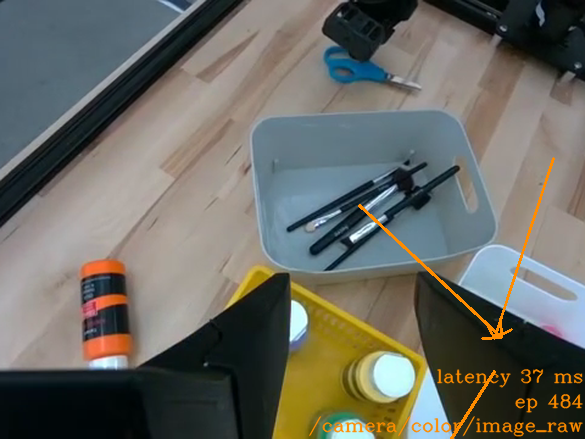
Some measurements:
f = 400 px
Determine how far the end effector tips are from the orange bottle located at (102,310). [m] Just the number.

0.272

